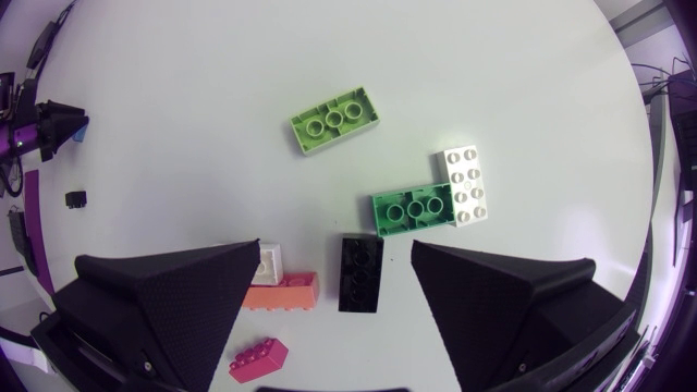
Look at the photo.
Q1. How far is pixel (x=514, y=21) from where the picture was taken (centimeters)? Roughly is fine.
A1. 19 centimeters.

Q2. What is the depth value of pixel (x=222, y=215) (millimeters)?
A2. 209 millimeters.

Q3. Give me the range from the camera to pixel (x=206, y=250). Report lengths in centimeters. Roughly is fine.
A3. 8 centimeters.

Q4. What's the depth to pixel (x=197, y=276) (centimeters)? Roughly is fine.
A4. 6 centimeters.

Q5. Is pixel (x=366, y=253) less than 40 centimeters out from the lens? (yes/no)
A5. Yes.

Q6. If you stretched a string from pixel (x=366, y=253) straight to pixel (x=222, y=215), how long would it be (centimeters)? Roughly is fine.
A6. 13 centimeters.

